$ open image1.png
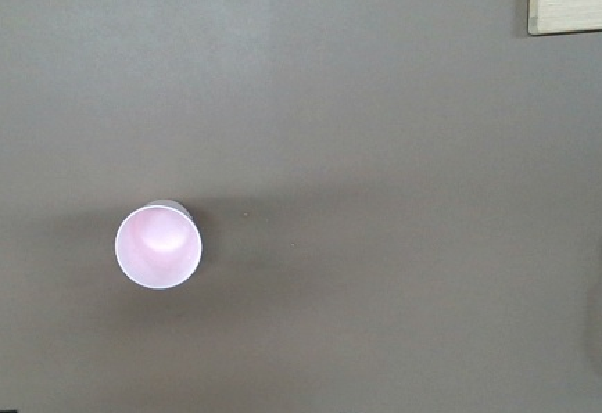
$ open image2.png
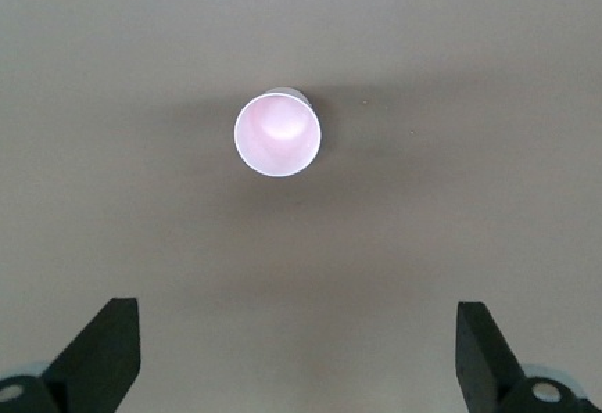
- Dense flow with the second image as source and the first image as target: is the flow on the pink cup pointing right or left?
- Left.
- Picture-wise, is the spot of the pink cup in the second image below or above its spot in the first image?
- Above.
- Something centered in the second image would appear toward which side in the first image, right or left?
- Left.
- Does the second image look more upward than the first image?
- No.
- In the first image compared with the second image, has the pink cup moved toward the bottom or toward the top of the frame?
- Toward the bottom.
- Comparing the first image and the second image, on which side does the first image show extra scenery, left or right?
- Right.
